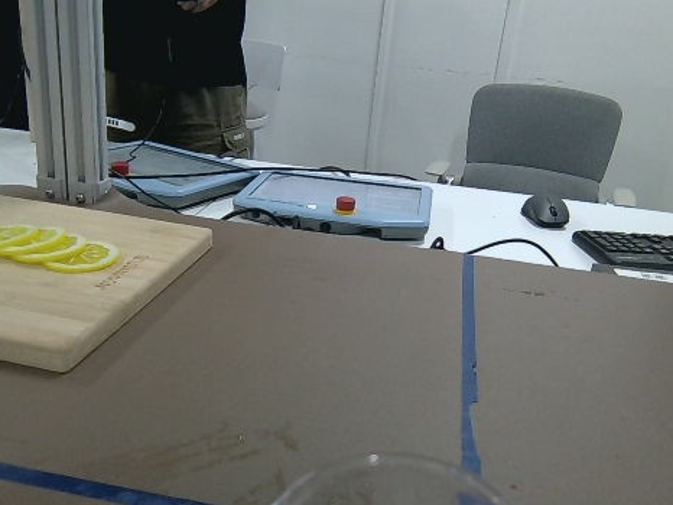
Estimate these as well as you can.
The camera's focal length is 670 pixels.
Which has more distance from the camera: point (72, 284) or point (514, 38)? point (514, 38)
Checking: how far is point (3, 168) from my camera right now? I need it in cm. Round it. 115 centimeters
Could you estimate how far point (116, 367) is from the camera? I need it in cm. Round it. 40 centimeters
